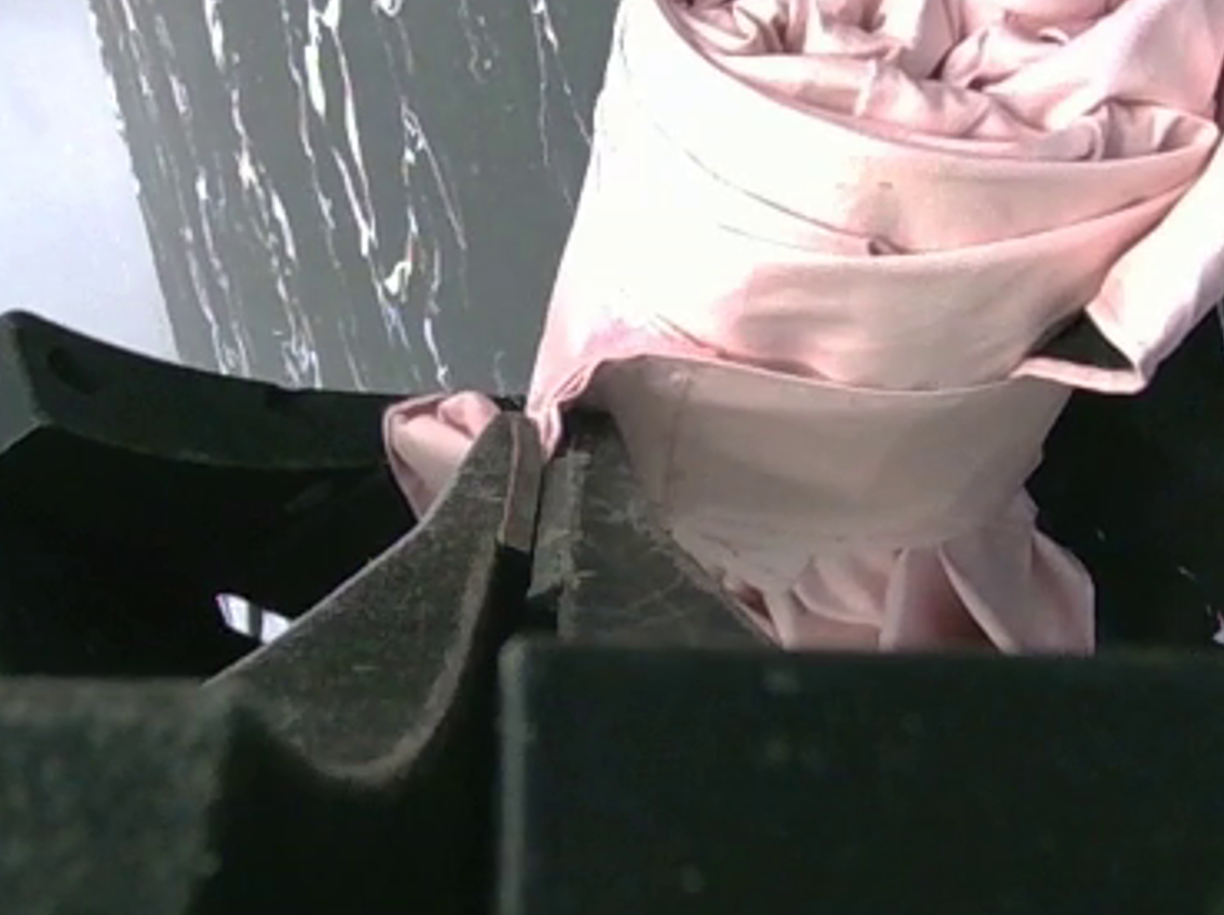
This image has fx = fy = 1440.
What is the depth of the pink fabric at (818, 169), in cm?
14.2
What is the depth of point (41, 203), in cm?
75.1
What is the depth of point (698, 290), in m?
0.145
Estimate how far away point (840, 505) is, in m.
0.156
